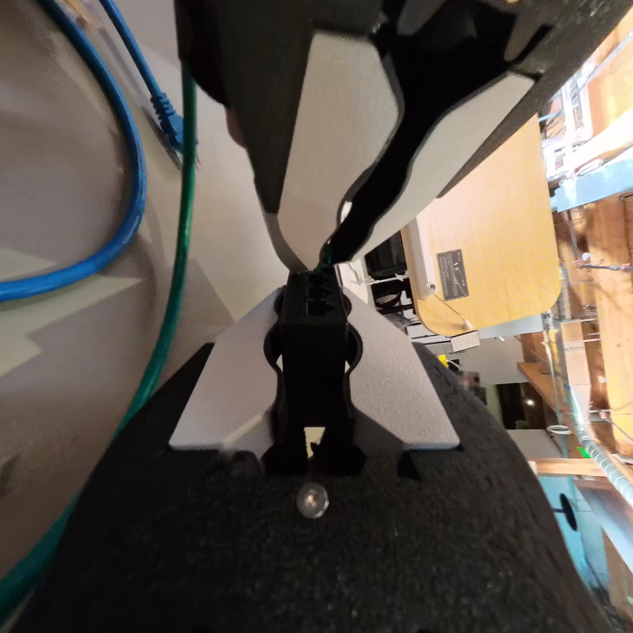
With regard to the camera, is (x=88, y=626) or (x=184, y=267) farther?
(x=184, y=267)

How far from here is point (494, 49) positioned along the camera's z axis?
0.208ft

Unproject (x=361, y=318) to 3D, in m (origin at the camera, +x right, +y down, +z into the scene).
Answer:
(0.018, 0.001, 0.107)

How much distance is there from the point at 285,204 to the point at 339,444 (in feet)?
0.282

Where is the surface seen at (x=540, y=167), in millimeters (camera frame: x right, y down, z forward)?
(333, -221, 396)

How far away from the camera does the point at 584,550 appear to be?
4628mm

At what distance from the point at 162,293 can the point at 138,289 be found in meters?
0.013

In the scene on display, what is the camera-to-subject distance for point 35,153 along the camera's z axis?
4.07 inches

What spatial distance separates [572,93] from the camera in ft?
11.611

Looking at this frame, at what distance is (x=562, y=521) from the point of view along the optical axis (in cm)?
451.7

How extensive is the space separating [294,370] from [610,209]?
576.9 centimetres

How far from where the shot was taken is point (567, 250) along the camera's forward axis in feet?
15.090

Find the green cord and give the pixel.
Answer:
(183, 222)

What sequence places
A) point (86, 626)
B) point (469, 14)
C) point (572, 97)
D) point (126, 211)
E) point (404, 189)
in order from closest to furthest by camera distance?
point (86, 626) → point (469, 14) → point (404, 189) → point (126, 211) → point (572, 97)

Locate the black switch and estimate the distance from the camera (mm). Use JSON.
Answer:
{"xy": [313, 337], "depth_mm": 93}

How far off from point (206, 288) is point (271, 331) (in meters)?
0.092

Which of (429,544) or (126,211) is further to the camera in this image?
(126,211)

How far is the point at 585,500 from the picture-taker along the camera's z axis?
4574mm

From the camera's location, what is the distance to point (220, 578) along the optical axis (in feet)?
0.134
